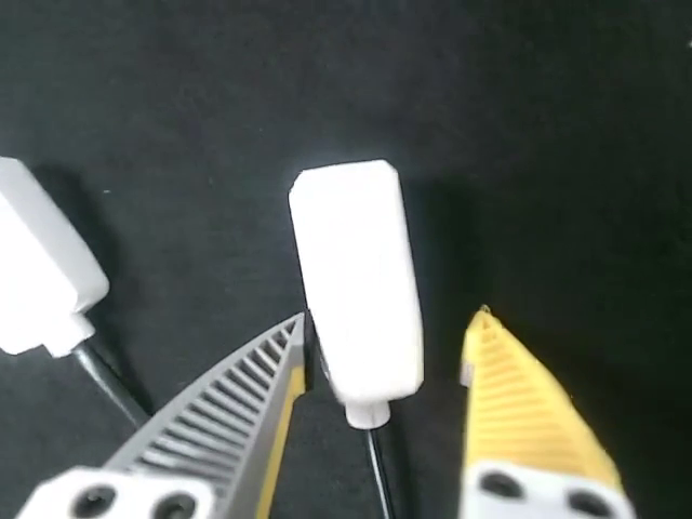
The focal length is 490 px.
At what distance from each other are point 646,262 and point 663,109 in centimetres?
3.6

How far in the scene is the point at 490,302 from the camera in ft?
0.403

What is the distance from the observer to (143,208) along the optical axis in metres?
0.140

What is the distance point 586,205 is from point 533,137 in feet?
0.068

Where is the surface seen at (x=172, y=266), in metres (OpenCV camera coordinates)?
(-0.045, 0.004, 0.138)

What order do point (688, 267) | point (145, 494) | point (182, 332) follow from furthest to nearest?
1. point (182, 332)
2. point (688, 267)
3. point (145, 494)

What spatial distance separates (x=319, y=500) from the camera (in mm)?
132

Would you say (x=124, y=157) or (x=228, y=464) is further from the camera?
(x=124, y=157)

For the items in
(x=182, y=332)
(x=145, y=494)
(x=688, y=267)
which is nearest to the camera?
(x=145, y=494)

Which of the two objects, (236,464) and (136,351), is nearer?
(236,464)

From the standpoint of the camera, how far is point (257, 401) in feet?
0.317

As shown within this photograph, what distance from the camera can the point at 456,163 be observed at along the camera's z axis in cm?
12.2

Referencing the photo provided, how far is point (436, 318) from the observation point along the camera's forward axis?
12.5 centimetres

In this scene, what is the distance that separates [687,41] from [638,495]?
107 mm

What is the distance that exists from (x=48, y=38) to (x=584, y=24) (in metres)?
0.146

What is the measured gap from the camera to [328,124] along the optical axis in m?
0.129

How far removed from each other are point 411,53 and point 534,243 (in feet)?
0.185

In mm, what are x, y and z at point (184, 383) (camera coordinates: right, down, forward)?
(-42, 37, 139)

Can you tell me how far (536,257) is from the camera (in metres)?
0.121

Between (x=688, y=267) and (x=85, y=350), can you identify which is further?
(x=85, y=350)

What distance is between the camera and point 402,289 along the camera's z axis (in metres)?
0.108

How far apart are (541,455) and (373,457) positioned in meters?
0.056

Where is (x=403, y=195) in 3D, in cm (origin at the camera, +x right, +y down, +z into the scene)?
(1.8, -1.5, 12.6)
